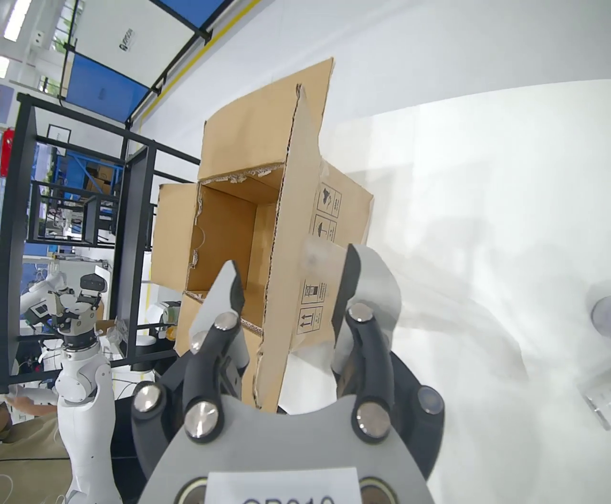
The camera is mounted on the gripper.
1. Report the depth value at the surface at <478, 115>.
0.300 meters.
2. Depth of the surface at <347, 197> from the viewer?
0.325 meters.
3. closer one? the surface at <533, 148> / the surface at <164, 247>
The surface at <533, 148>.
4. Please tell me whether the surface at <287, 13> or the surface at <315, 299> is farther from the camera.
The surface at <287, 13>.
